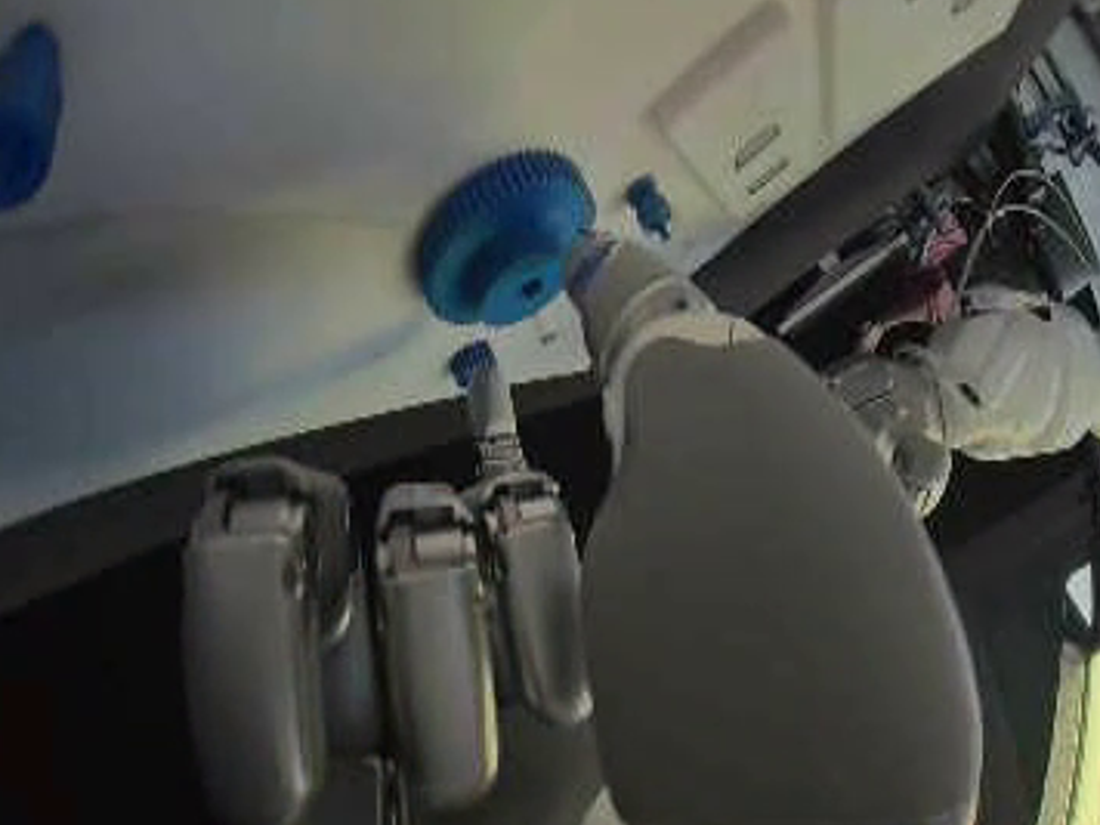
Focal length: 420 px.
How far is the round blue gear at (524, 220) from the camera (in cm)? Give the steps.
True span ≈ 5.5 cm
Edges: (434, 311), (576, 169)
Span in the image = sqrt((576 - 434)^2 + (311 - 169)^2) = 201 px
Depth = focal length * true span / span in the image = 420 * 5.5 / 201 = 11.5 cm
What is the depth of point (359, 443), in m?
0.221
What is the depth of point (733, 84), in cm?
11.0
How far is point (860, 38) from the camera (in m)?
0.112
